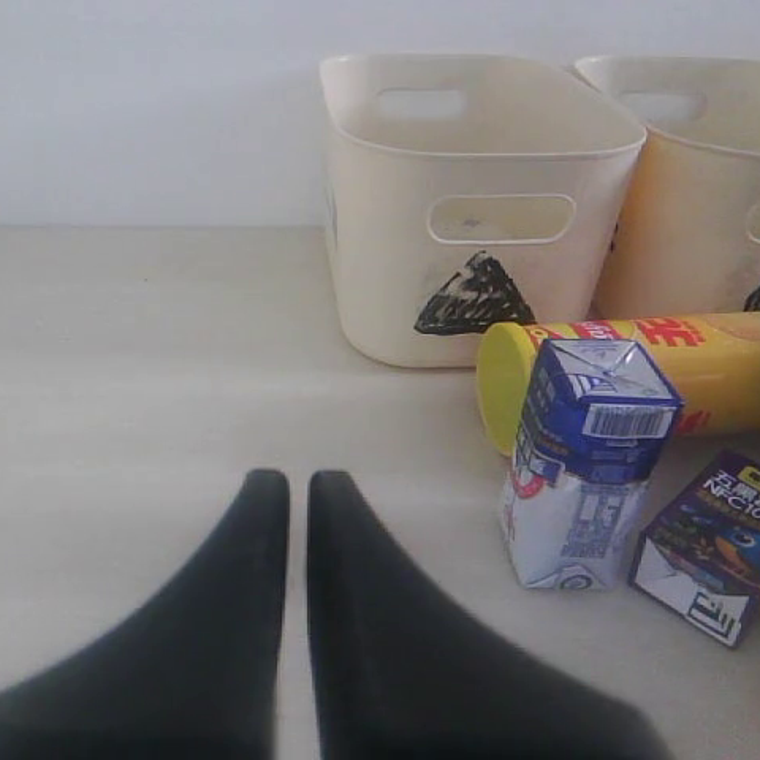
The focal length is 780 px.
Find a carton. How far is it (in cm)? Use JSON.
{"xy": [586, 459], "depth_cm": 30.8}
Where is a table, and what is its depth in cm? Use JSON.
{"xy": [43, 412], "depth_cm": 46.3}
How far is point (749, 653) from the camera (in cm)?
32.9
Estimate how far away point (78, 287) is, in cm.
59.3
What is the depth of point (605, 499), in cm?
31.9
